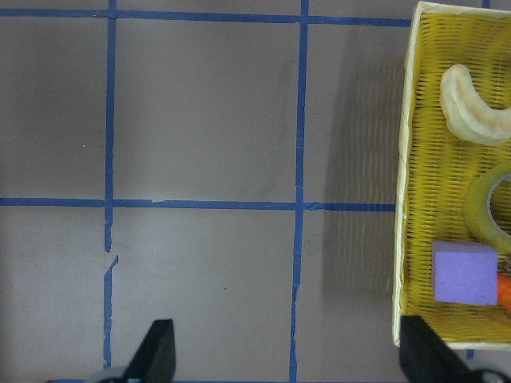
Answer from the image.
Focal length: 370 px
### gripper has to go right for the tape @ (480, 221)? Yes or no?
yes

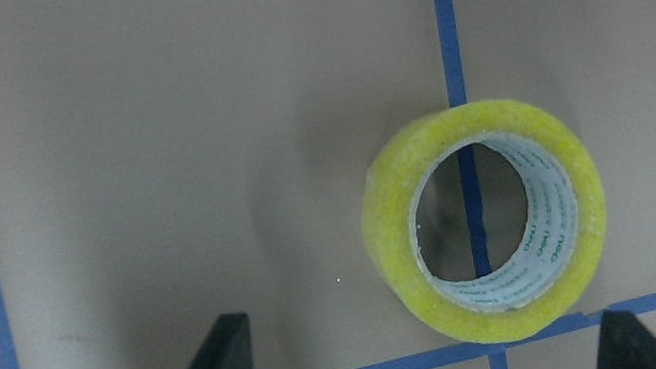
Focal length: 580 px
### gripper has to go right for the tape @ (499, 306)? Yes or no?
yes

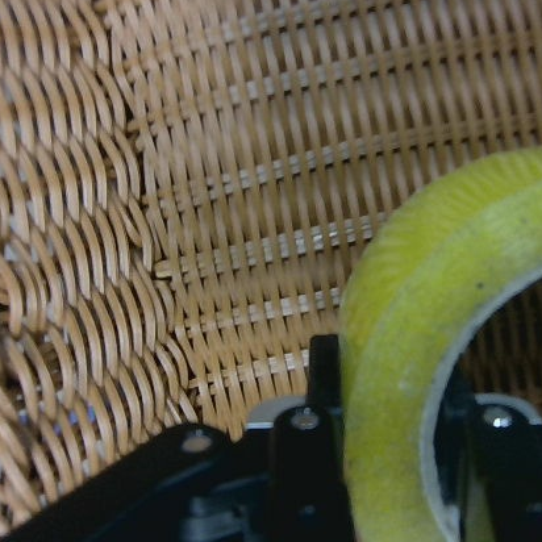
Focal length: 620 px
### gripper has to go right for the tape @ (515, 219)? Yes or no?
yes

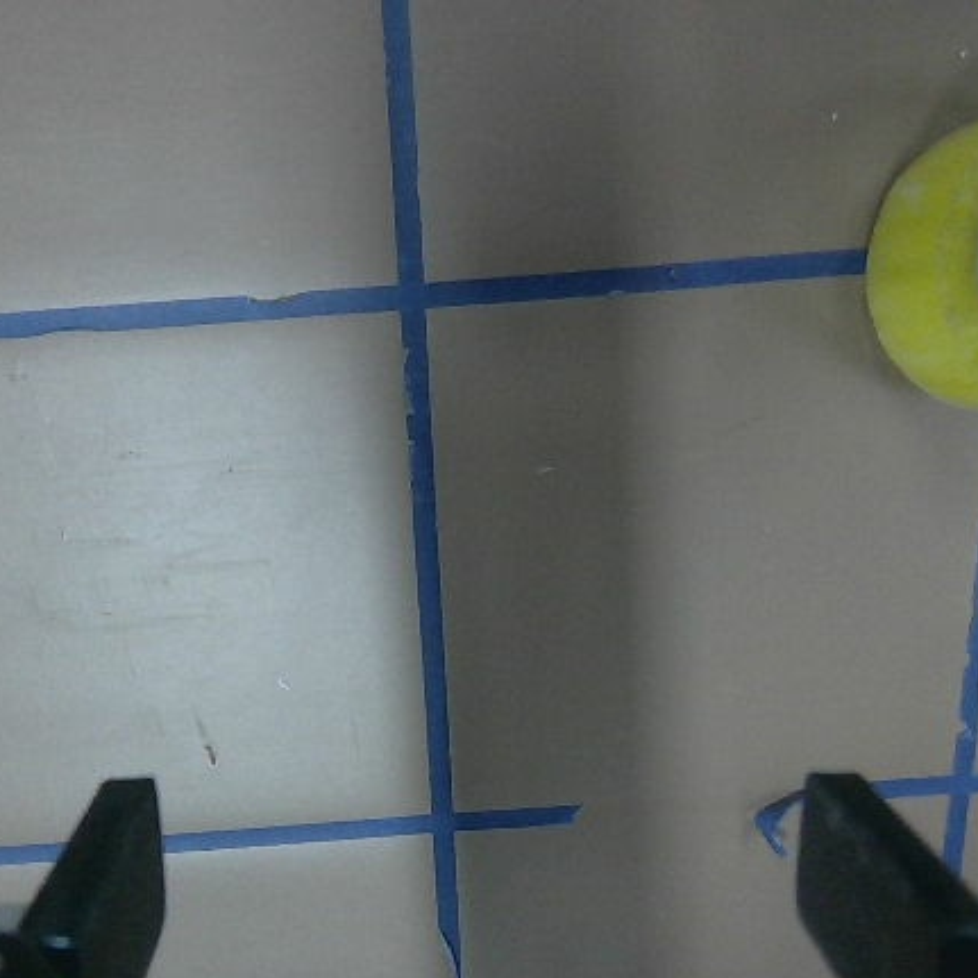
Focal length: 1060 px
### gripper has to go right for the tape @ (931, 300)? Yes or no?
yes

